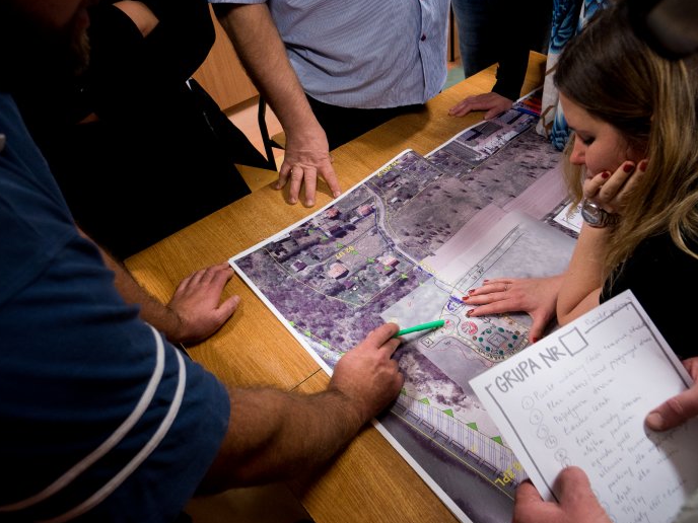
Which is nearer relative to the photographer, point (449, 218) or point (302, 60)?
point (449, 218)

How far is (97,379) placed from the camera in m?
0.38

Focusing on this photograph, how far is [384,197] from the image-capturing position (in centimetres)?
95

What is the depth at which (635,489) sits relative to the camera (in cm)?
48

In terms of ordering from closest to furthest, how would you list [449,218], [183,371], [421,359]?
[183,371] → [421,359] → [449,218]

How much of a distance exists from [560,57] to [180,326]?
30.5 inches

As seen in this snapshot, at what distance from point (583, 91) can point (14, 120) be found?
75 cm

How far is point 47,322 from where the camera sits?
35cm

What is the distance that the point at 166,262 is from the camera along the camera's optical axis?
92 cm

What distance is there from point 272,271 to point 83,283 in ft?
1.52

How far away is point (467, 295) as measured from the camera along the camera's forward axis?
746mm

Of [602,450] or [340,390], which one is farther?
[340,390]

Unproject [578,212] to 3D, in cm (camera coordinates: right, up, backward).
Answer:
(45, 10, -85)

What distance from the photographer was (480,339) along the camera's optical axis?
0.69 m

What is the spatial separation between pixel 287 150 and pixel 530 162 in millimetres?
573

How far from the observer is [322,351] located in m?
0.72

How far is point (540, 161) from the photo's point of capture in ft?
3.23

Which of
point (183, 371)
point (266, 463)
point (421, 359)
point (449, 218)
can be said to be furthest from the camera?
point (449, 218)

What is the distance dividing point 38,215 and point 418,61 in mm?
1008

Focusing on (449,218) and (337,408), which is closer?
(337,408)

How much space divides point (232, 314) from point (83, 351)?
16.5 inches

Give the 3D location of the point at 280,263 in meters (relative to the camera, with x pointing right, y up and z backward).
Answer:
(-0.13, 0.00, -0.85)

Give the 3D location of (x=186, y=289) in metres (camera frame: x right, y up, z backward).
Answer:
(-0.29, -0.05, -0.82)
